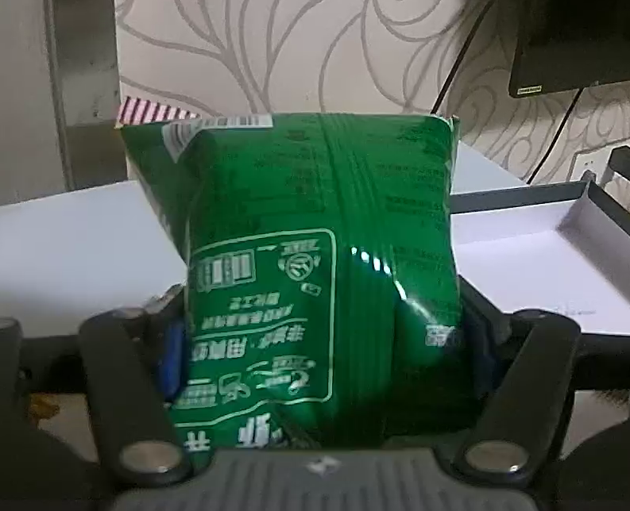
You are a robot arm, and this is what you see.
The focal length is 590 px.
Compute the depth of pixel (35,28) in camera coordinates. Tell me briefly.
Estimated at 0.399 m.
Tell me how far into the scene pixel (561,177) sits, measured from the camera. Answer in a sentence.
I'd estimate 0.930 m.
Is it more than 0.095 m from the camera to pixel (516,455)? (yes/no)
no
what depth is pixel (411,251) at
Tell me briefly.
0.113 m from the camera.
